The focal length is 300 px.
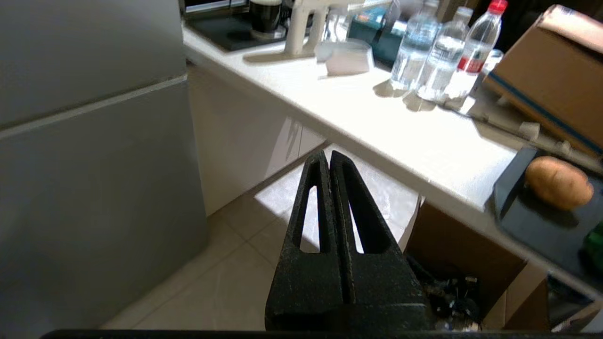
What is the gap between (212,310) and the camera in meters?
1.094

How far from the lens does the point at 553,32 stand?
59.2cm

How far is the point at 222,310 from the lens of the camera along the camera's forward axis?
1.097 metres

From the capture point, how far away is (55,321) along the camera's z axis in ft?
2.773

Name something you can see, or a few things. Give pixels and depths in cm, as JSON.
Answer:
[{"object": "potato", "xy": [558, 182], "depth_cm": 47.4}]

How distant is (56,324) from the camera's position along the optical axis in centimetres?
83.7
